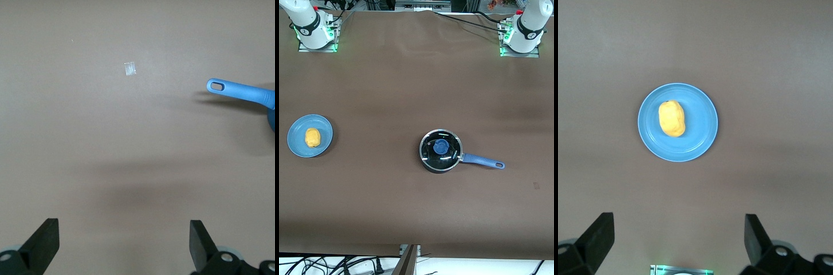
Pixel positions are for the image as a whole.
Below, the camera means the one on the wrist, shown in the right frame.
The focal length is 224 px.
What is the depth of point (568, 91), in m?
0.56
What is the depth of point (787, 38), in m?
0.53
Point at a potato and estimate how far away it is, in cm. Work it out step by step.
Location: (672, 119)
Edges: (670, 100), (673, 136)
Span in the image = sqrt((673 - 670)**2 + (136 - 100)**2) = 36 px
Real span ~ 8.6 cm
Distance from the camera = focal length * real span / span in the image = 224 * 8.6 / 36 = 53.5 cm
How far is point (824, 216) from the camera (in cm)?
62.5
